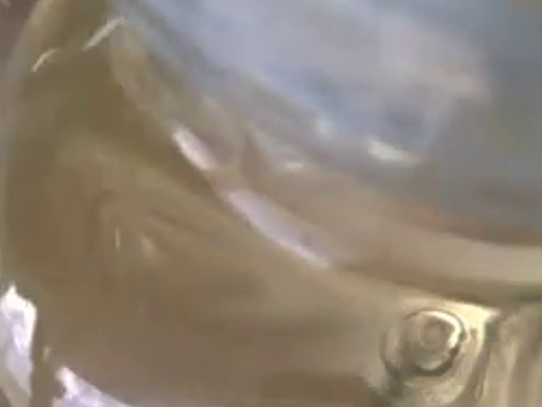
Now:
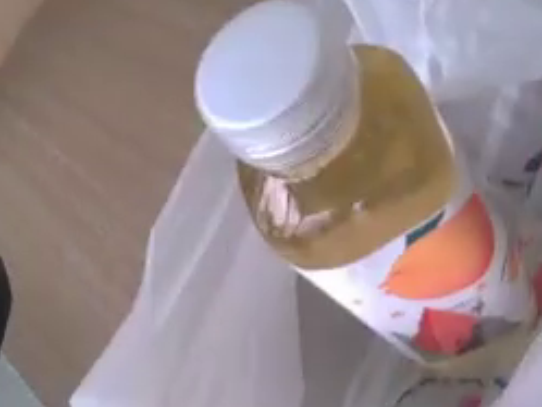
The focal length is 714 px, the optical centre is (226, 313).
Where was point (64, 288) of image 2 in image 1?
out of view
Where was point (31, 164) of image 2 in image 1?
out of view
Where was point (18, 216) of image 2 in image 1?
out of view
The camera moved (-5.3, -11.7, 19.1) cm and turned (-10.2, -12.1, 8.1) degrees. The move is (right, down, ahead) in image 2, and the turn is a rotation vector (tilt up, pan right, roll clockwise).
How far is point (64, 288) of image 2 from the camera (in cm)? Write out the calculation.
In image 1: out of view, so can't triangulate
Depth by eye ≈ 45.8 cm
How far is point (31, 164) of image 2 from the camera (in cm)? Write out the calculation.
In image 1: out of view, so can't triangulate
Depth by eye ≈ 52.9 cm
